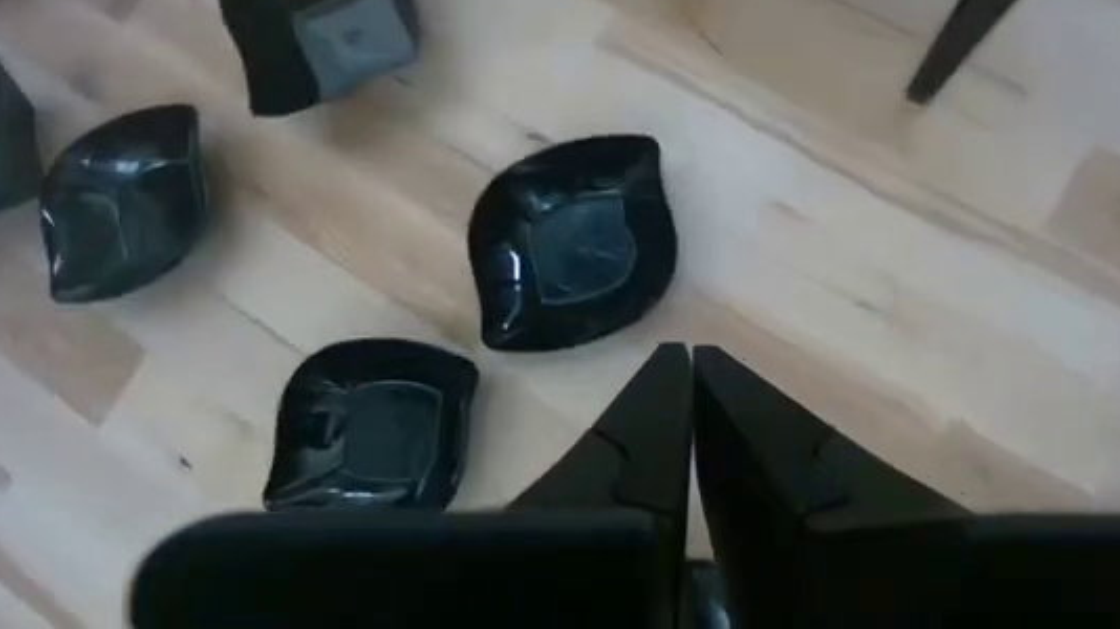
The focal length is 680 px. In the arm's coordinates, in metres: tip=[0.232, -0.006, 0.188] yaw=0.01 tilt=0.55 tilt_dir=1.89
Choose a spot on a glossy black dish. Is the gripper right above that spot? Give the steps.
Glossy black dish: at (571, 231)
Spot straight below the gripper: (731, 369)
Error right in the image ≈ -0.064 m
Error up in the image ≈ 0.058 m
Image right, in the arm's axes = (cos(yaw), sin(yaw)) = (cos(0.01), sin(0.01)) = (1.000, 0.010)
Image up, in the arm's axes = (-sin(yaw), cos(yaw)) = (-0.010, 1.000)
Move = error right × image right + error up × image up = -0.064 × (1.000, 0.010) + 0.058 × (-0.010, 1.000) = (-0.065, 0.057) m
Target = tip + move = (0.232, -0.006) + (-0.065, 0.057) = (0.167, 0.051) m
Distance to move = √((-0.065)² + 0.057²) = 0.086 m
Lined up (within 0.02 m)? 0.086 ≥ 0.02, so no
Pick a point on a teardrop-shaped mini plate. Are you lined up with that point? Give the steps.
Teardrop-shaped mini plate: at (124, 185)
Spot straight below the gripper: (731, 369)
Error right in the image ≈ -0.284 m
Error up in the image ≈ 0.086 m
Image right, in the arm's axes = (cos(yaw), sin(yaw)) = (cos(0.01), sin(0.01)) = (1.000, 0.010)
Image up, in the arm's axes = (-sin(yaw), cos(yaw)) = (-0.010, 1.000)
Move = error right × image right + error up × image up = -0.284 × (1.000, 0.010) + 0.086 × (-0.010, 1.000) = (-0.285, 0.083) m
Target = tip + move = (0.232, -0.006) + (-0.285, 0.083) = (-0.053, 0.077) m
Distance to move = √((-0.285)² + 0.083²) = 0.297 m
Lined up (within 0.02 m)? 0.297 ≥ 0.02, so no
